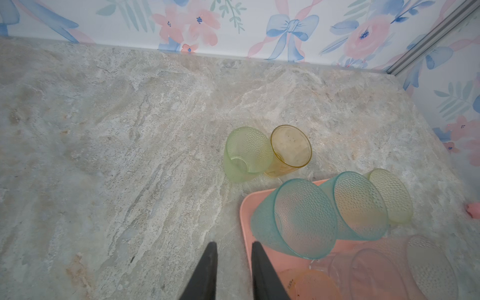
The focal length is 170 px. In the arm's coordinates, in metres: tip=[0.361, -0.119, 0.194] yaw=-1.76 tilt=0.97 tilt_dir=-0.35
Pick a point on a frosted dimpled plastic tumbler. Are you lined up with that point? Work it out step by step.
Frosted dimpled plastic tumbler: pixel (362, 216)
Spot straight below the gripper: (207, 250)
Offset right in the image ≈ 0.177 m
Offset up in the image ≈ 0.032 m
Image right, in the arm's axes = (cos(yaw), sin(yaw)) = (cos(-1.76), sin(-1.76)) = (-0.188, -0.982)
Image up, in the arm's axes = (-sin(yaw), cos(yaw)) = (0.982, -0.188)
Move = offset right · image right + offset up · image up = 0.177 · (-0.188, -0.982) + 0.032 · (0.982, -0.188) = (-0.002, -0.180) m
Target = tip + move = (0.361, -0.119) + (-0.002, -0.180) = (0.359, -0.299) m
Length of the move = √((-0.002)² + (-0.180)²) = 0.180 m
Lined up (within 0.02 m)? 0.180 ≥ 0.02, so no
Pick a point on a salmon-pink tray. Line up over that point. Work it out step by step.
Salmon-pink tray: pixel (284, 261)
Spot straight below the gripper: (207, 250)
Offset right in the image ≈ 0.122 m
Offset up in the image ≈ -0.016 m
Image right, in the arm's axes = (cos(yaw), sin(yaw)) = (cos(-1.76), sin(-1.76)) = (-0.188, -0.982)
Image up, in the arm's axes = (-sin(yaw), cos(yaw)) = (0.982, -0.188)
Move = offset right · image right + offset up · image up = 0.122 · (-0.188, -0.982) + (-0.016) · (0.982, -0.188) = (-0.039, -0.117) m
Target = tip + move = (0.361, -0.119) + (-0.039, -0.117) = (0.322, -0.236) m
Length of the move = √((-0.039)² + (-0.117)²) = 0.123 m
Already lined up (within 0.02 m)? 0.123 ≥ 0.02, so no
